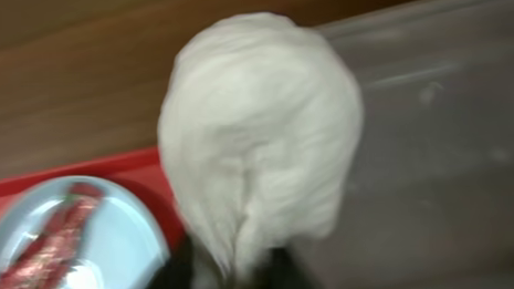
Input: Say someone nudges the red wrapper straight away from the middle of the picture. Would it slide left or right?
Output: Left.
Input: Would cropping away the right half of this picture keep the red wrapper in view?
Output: Yes.
